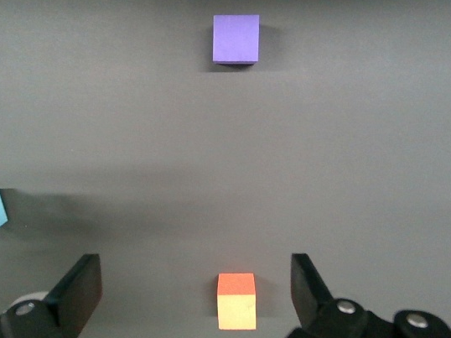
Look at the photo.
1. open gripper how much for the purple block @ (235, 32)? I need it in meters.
about 0.060 meters
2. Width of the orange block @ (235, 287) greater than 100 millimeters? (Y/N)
N
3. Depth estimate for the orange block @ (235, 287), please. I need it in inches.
about 20.7 inches
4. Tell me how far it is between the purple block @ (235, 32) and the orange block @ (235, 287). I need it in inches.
about 15.4 inches
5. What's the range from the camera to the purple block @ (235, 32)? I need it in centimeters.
about 43.2 centimeters
